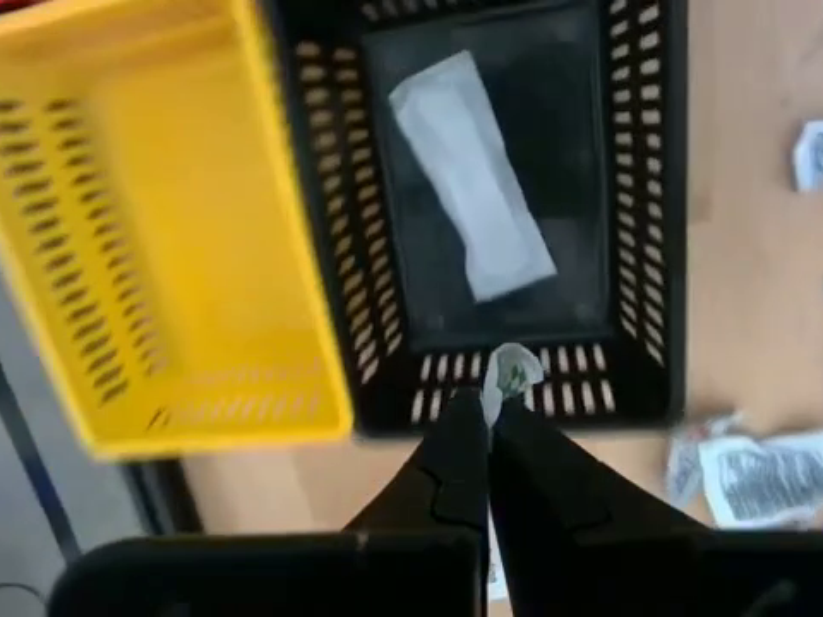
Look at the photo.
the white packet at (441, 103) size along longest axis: 3.4 inches.
